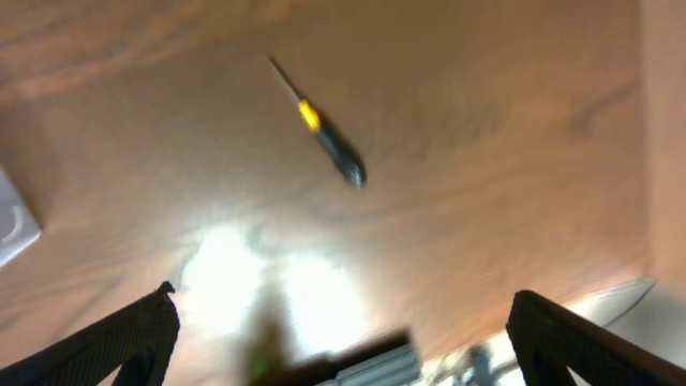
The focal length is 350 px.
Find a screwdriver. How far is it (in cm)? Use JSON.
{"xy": [346, 159], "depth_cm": 34.7}
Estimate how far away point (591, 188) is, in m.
0.421
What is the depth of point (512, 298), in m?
0.450
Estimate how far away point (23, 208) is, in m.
0.328
